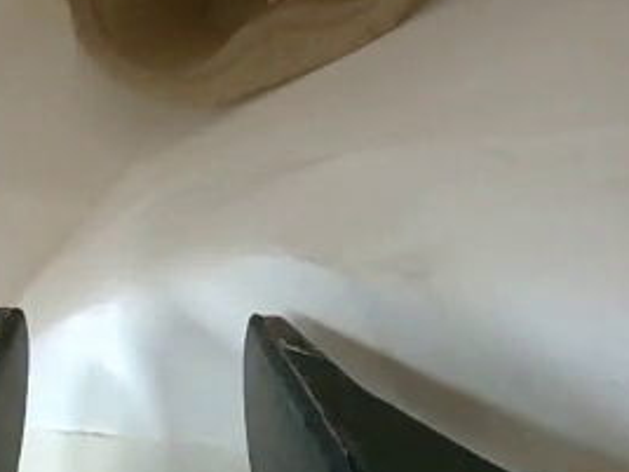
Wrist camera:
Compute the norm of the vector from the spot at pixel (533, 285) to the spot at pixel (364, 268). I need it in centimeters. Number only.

2.5

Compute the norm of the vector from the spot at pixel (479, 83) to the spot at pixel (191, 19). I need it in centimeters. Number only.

6.8

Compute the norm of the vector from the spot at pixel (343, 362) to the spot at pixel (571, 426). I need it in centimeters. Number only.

3.4

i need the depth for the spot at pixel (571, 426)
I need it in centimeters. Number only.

12.4

